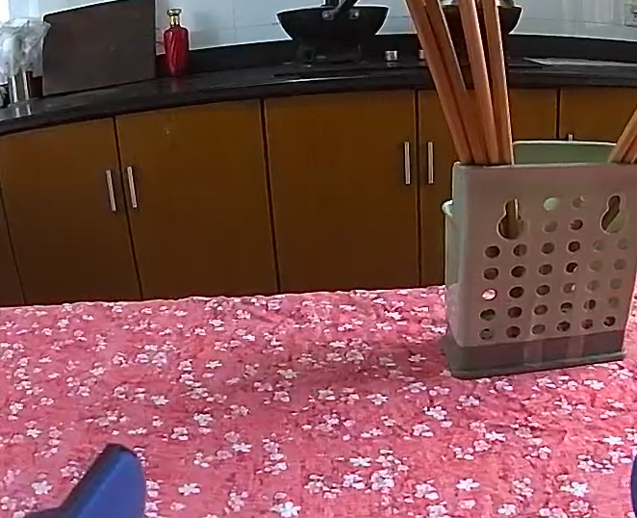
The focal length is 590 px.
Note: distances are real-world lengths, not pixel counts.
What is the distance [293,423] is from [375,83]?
1195 millimetres

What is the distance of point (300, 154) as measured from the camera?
4.816 feet

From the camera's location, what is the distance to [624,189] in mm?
331

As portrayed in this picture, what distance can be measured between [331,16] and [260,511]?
1442 mm

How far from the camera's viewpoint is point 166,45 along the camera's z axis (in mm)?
1832

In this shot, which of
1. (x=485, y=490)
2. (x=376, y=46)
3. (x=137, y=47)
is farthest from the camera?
(x=137, y=47)

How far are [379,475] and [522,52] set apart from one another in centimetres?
194.8

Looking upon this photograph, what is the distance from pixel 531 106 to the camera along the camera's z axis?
4.686ft

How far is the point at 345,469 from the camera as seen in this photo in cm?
30.5

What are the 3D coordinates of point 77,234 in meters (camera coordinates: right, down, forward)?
(-0.660, -0.071, 1.523)

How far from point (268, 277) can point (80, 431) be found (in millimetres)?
1237

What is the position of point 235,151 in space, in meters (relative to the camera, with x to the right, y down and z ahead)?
(-0.211, -0.268, 1.459)

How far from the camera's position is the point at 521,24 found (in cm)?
188.3

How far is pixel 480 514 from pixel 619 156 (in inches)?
8.83

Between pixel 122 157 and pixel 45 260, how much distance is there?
38.1 centimetres

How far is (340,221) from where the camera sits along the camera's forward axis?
1529mm

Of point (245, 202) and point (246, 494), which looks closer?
point (246, 494)

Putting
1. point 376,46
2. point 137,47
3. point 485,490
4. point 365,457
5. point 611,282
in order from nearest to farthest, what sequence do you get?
point 485,490 → point 365,457 → point 611,282 → point 376,46 → point 137,47

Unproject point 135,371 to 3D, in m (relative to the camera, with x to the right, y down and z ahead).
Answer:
(-0.137, 0.081, 0.418)

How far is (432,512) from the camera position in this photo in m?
0.267

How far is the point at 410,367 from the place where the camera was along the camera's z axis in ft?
1.311

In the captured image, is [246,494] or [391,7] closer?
[246,494]

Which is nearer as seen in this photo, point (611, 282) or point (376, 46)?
point (611, 282)
